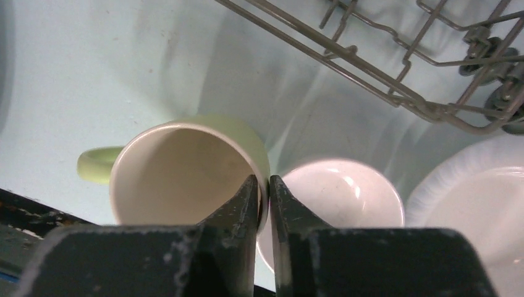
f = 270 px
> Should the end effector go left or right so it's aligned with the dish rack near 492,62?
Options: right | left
right
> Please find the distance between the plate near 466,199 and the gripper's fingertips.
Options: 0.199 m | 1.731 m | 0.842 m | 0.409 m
0.199 m
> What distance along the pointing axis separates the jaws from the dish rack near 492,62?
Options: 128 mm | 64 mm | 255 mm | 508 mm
64 mm
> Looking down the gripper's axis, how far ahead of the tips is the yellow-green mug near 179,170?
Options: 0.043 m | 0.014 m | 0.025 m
0.025 m
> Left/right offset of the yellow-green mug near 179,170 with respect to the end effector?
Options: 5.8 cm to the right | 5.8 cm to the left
5.8 cm to the left
